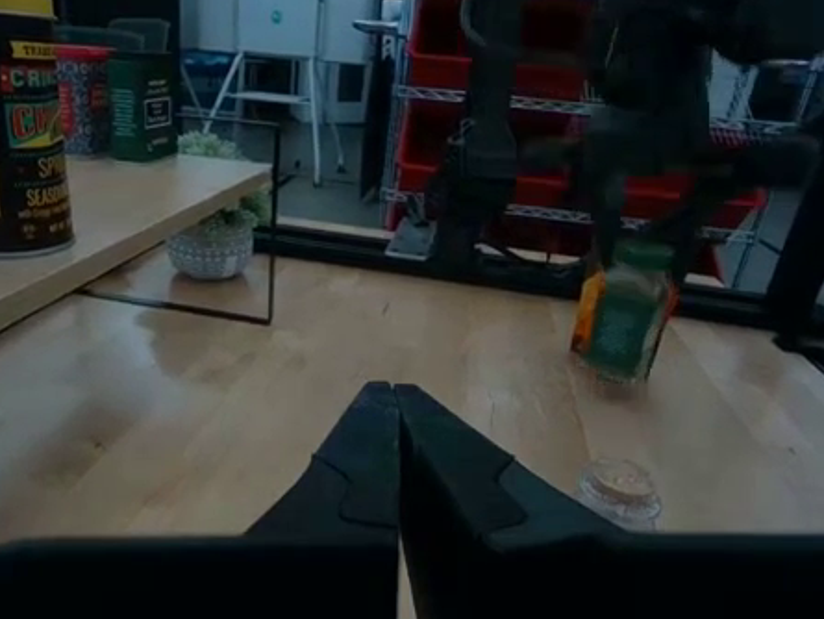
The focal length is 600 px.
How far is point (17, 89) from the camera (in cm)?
23.3
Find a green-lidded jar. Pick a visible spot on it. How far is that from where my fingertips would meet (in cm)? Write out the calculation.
Where the fingertips would meet: at (398, 412), depth ~ 11.0 cm
Green-lidded jar: at (619, 312), depth ~ 47.3 cm
Ahead = object depth - fingertip depth = 47.3 - 11.0 = 36.3 cm
Right of the fingertips ~ 20.9 cm
Down from the fingertips ~ -1.6 cm
Distance = sqrt(ahead**2 + right**2 + down**2) = sqrt(36.3**2 + 20.9**2 + (-1.6)**2) = 41.9 cm
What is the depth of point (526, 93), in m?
1.824
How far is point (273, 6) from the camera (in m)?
4.020
